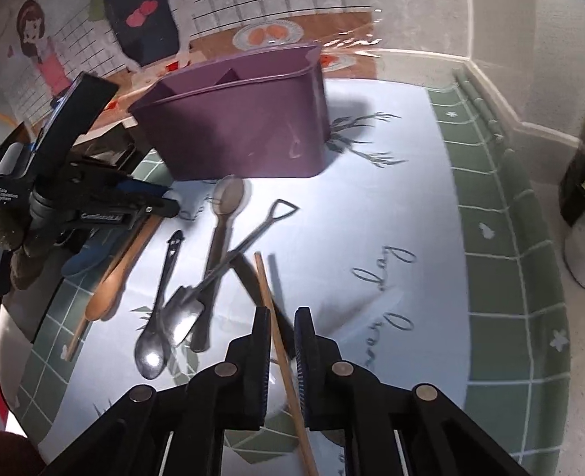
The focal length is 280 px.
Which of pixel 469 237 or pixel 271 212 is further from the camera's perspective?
pixel 271 212

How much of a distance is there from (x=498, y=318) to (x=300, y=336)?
144 millimetres

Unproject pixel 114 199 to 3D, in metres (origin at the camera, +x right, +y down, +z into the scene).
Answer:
(-0.132, -0.029, 0.174)

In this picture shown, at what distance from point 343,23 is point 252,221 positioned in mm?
329

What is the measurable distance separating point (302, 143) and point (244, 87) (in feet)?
0.226

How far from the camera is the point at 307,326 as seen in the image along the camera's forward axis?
100 millimetres

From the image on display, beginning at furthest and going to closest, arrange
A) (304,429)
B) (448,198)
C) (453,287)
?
(448,198) > (453,287) > (304,429)

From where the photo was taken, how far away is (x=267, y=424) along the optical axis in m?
0.135

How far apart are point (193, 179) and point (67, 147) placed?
167mm

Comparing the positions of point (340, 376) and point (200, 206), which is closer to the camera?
point (340, 376)

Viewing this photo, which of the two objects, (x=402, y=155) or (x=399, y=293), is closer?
(x=399, y=293)

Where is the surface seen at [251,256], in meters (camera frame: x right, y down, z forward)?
(-0.032, 0.014, 0.213)

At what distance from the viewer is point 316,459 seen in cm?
11.8

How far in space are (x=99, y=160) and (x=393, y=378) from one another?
30.8cm

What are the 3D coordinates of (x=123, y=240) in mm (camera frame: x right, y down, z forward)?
(-179, 2, 256)

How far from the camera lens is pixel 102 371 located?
6.66 inches

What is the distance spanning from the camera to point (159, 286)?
211 mm

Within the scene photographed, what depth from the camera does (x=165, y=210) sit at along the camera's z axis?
239mm

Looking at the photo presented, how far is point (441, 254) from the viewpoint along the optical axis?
182mm

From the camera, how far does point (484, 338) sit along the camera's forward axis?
0.137m

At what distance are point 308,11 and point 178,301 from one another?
0.413 meters

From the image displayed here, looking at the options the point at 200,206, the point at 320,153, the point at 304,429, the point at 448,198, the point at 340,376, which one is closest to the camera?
the point at 340,376

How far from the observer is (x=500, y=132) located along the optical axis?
7.91 inches
